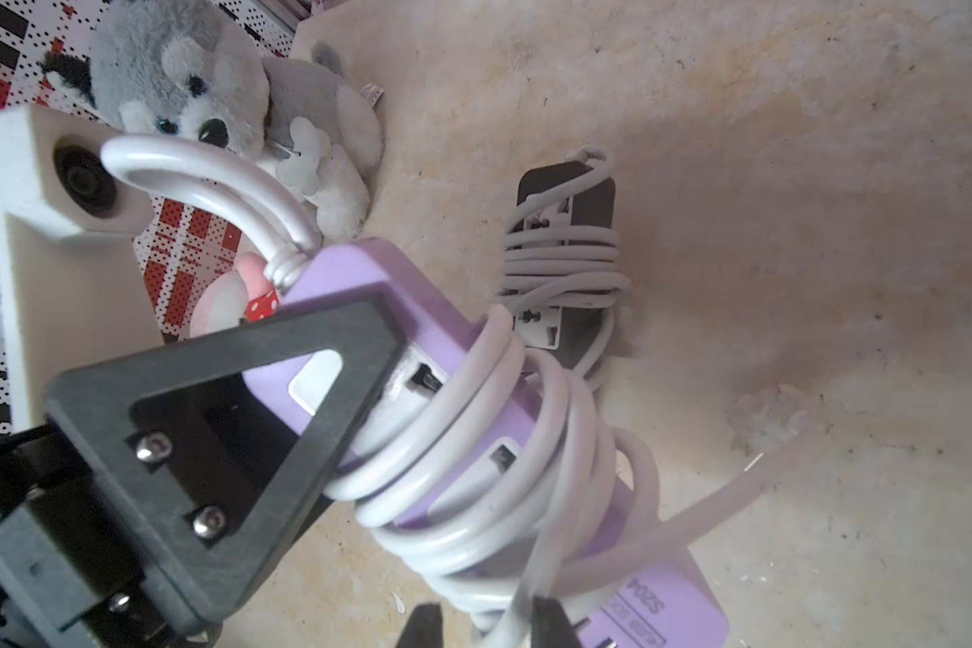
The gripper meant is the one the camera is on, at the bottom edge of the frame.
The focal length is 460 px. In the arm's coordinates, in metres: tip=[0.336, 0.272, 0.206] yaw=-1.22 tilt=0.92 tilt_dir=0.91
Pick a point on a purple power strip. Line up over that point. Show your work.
Purple power strip: pixel (665, 637)
Where the gripper would land: (586, 606)
Offset right in the picture ~ 0.018 m
Offset up in the picture ~ -0.008 m
Picture right, in the arm's axes = (cos(yaw), sin(yaw)) = (cos(-1.22), sin(-1.22)) = (0.344, -0.939)
Picture up, in the arm's axes = (-sin(yaw), cos(yaw)) = (0.939, 0.344)
Move = offset right * picture right + offset up * picture up = 0.018 * (0.344, -0.939) + (-0.008) * (0.939, 0.344) = (-0.001, -0.020) m
New position = tip + move = (0.336, 0.272) + (-0.001, -0.020) = (0.335, 0.252) m
Distance to move = sqrt((-0.001)**2 + (-0.020)**2) = 0.02002 m
Lined up already (within 0.02 m)? 0.02002 >= 0.02, so no
